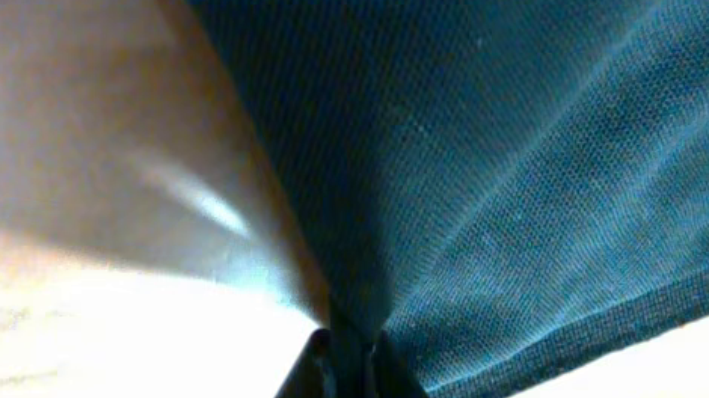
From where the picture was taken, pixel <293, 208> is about 0.086 metres away.
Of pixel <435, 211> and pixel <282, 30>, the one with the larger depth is pixel <435, 211>.
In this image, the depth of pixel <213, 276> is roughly 0.091 metres.
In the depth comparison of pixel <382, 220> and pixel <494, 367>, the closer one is pixel <382, 220>.
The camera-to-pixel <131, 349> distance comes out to 0.097 metres.
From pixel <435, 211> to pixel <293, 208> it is 0.027 metres.
